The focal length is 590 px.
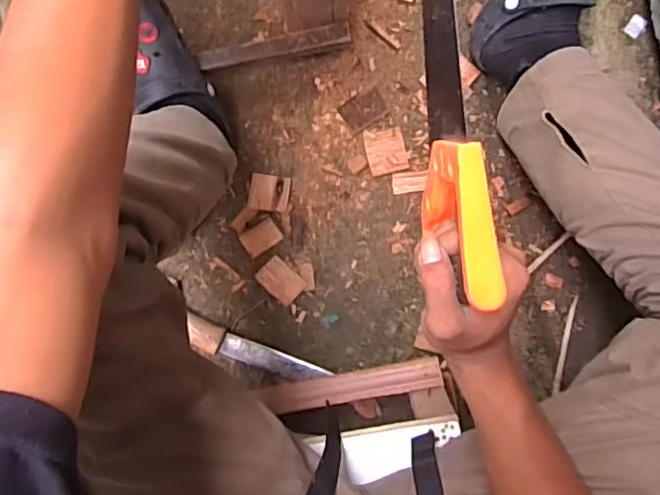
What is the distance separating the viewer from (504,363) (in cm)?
41.9

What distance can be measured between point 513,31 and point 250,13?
34.8 cm

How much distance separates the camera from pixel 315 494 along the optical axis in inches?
19.25

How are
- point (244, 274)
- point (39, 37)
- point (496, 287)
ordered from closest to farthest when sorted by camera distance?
1. point (39, 37)
2. point (496, 287)
3. point (244, 274)

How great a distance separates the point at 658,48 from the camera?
70.9cm

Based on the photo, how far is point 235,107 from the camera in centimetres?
80.7

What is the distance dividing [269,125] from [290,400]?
1.201 feet

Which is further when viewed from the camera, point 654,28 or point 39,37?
point 654,28

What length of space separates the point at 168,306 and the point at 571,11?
1.944ft

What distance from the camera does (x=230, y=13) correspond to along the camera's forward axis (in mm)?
809

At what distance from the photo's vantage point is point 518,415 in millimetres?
417

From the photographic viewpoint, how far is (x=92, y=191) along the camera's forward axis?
0.918 ft

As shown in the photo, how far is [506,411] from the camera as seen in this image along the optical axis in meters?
0.42

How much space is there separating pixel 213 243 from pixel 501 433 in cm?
50.7

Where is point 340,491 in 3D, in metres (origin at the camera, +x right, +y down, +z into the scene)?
(0.009, 0.214, 0.517)

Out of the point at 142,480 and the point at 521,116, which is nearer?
the point at 142,480

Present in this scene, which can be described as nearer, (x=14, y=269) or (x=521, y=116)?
(x=14, y=269)

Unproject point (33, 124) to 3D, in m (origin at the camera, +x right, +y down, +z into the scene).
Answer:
(-0.130, -0.054, 0.258)

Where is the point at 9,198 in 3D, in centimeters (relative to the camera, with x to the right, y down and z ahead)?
(-13.4, -2.0, 24.5)

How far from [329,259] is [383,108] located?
0.22 m

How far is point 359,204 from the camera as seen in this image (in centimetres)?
80.7

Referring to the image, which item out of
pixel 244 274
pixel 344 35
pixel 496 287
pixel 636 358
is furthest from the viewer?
pixel 244 274

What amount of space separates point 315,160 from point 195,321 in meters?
0.27
